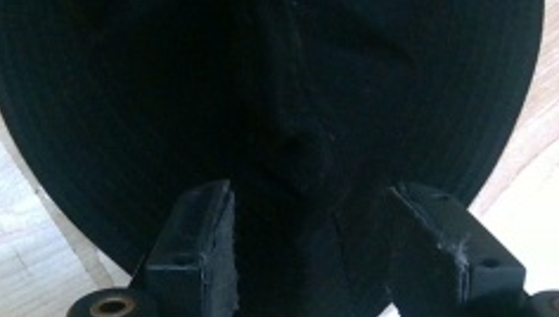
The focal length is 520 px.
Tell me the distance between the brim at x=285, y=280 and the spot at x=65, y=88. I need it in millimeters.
About 124 mm.

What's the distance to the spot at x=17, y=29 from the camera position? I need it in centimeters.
About 23.0 cm.

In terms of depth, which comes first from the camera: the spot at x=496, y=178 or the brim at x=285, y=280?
The brim at x=285, y=280.

